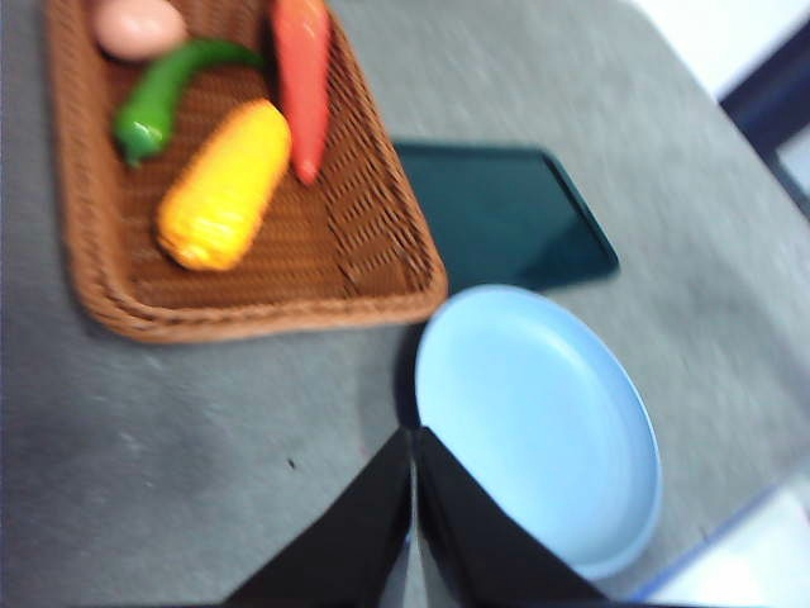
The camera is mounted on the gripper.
fingertip distance (the blue plate near x=539, y=423) ... 30.9 centimetres
jaw tips to the flat black tray near x=501, y=215 forward along the gripper's pointing direction ... 41.0 centimetres
sideways alignment to the orange-yellow corn near x=224, y=184 ... left 10.5 centimetres
fingertip aim correction toward the red-orange carrot near x=303, y=76 ... left 8.0 centimetres, then up 7.9 centimetres
horizontal and vertical gripper correction for the green pepper near x=165, y=95 ... left 15.3 centimetres, then up 6.7 centimetres
the flat black tray near x=501, y=215 lateral position vs fingertips ... right 7.8 centimetres
